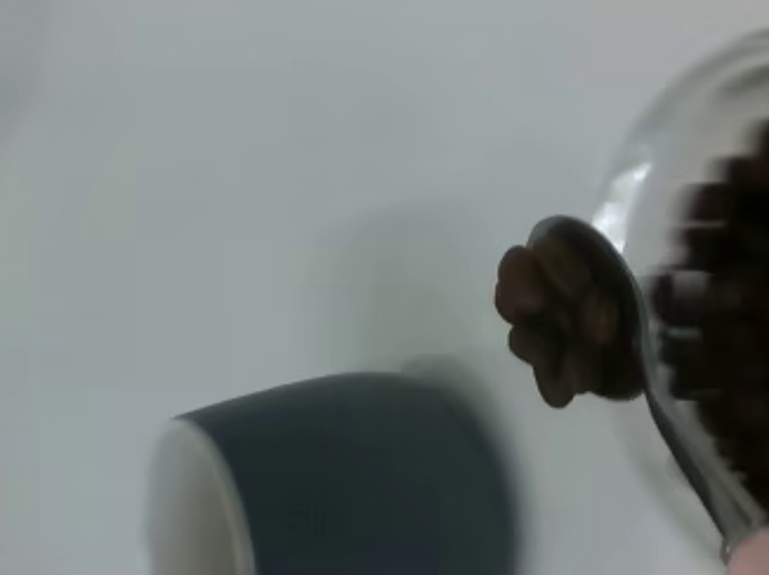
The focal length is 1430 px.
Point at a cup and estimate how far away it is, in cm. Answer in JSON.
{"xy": [331, 521], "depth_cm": 38.4}
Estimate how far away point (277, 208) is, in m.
0.53
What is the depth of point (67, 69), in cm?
71.2
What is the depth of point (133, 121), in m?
0.64
